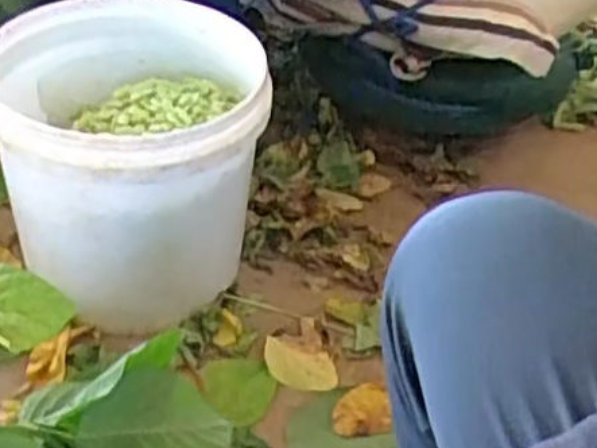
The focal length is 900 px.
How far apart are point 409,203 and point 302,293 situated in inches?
8.30

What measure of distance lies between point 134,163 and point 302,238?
339 millimetres

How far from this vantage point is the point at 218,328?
3.052ft

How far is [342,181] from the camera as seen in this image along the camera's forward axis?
1149mm

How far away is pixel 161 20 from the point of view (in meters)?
0.958

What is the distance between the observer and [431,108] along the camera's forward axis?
1116 mm

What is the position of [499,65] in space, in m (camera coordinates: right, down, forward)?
(0.228, -0.180, 1.021)

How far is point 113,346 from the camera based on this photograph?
0.901 metres

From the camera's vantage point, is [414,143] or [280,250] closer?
[280,250]

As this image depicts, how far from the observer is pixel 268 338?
36.85 inches

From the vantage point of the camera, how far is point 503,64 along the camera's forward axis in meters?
1.019

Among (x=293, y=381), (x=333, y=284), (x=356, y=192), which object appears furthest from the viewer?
(x=356, y=192)

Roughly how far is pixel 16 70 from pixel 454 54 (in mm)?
485

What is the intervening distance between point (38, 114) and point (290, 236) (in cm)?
31.6

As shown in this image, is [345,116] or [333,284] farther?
[345,116]

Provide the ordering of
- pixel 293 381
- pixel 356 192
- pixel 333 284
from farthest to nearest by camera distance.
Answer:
pixel 356 192 > pixel 333 284 > pixel 293 381

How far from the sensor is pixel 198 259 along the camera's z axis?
0.903 meters

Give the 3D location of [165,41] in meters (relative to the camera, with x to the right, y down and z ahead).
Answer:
(-0.145, -0.198, 0.973)

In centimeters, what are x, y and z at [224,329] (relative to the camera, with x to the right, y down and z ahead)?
(-7.7, 11.0, 93.3)

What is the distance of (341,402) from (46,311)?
0.472 m

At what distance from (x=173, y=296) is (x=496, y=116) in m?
0.483

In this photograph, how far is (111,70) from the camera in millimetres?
989
